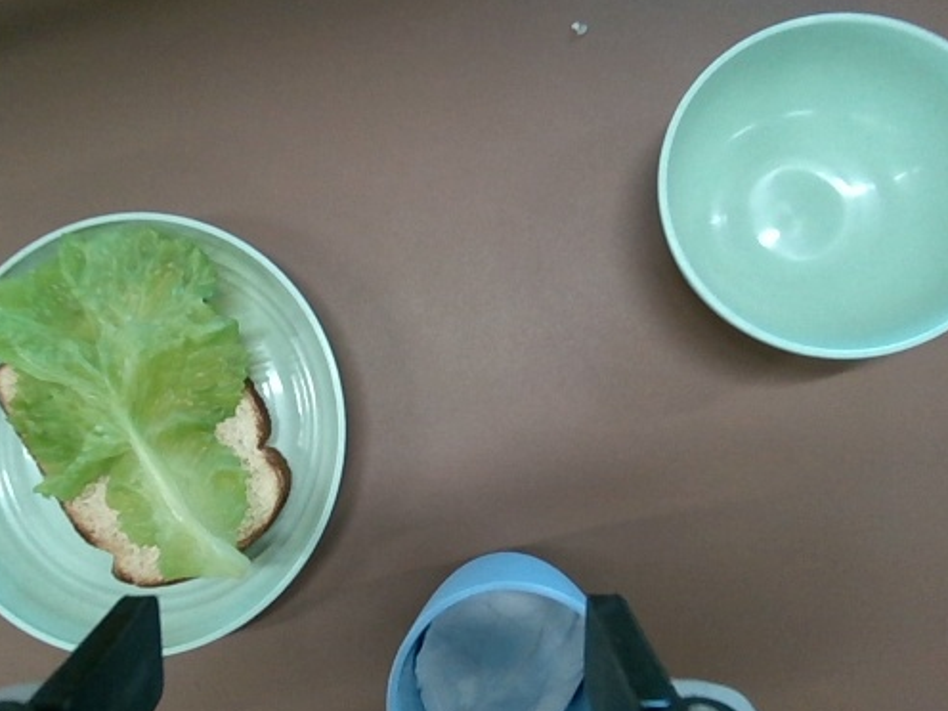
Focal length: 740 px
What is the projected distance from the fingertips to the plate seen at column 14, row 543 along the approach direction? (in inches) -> 6.8 in
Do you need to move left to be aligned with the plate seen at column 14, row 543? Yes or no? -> Yes
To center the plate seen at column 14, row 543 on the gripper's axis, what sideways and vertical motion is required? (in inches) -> 7.1 in to the left, 2.0 in down
